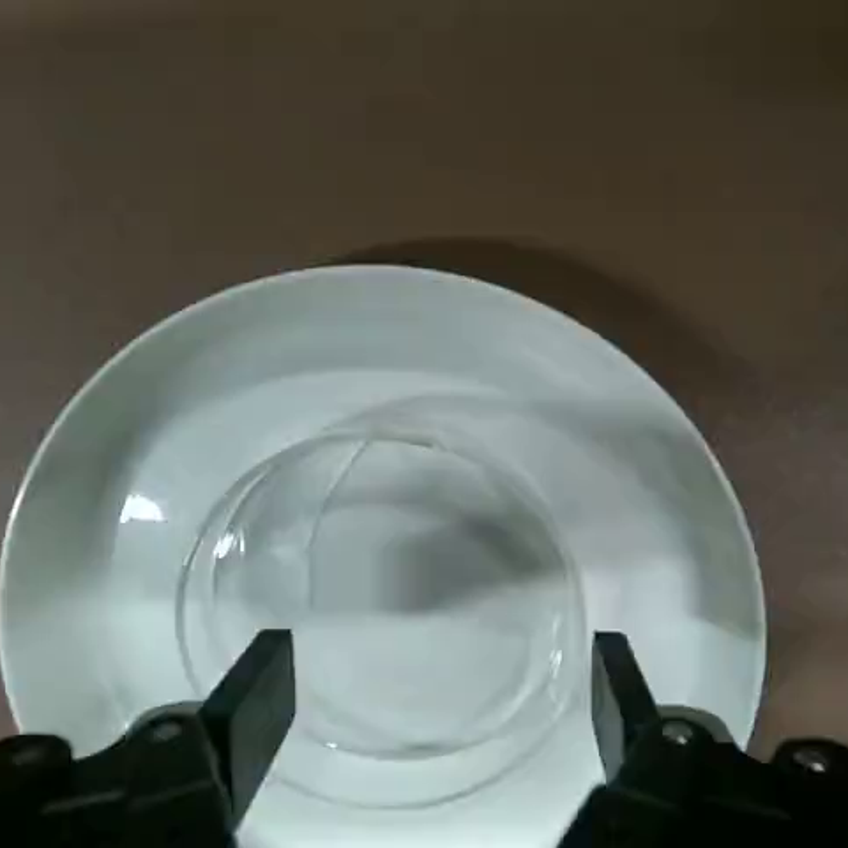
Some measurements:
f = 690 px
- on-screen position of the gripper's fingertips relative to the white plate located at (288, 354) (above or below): Below
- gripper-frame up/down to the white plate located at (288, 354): Up 6.8 cm
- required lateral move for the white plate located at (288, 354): Left
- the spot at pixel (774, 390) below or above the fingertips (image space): Above
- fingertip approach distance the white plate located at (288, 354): 1.9 cm
